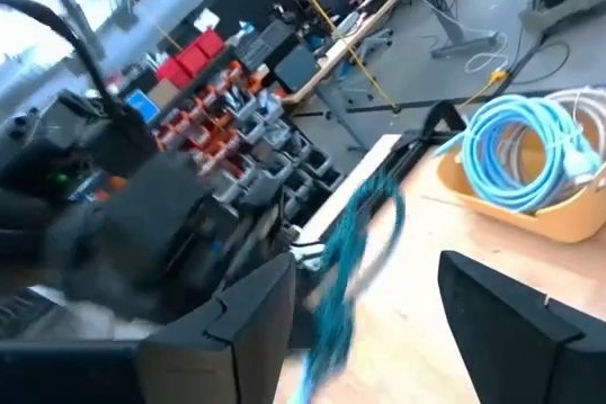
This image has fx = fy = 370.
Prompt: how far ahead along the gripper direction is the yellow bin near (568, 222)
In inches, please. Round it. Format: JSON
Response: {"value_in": 9}

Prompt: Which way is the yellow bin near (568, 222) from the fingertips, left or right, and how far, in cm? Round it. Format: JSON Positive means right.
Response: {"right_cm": 23}

